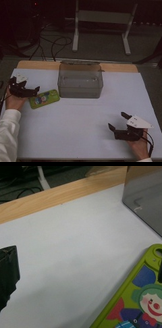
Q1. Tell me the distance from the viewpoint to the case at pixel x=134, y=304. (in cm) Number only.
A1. 14.9

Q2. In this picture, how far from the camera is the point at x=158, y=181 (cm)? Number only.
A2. 17.9

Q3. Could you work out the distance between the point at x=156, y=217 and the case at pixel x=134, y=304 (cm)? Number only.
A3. 12.4

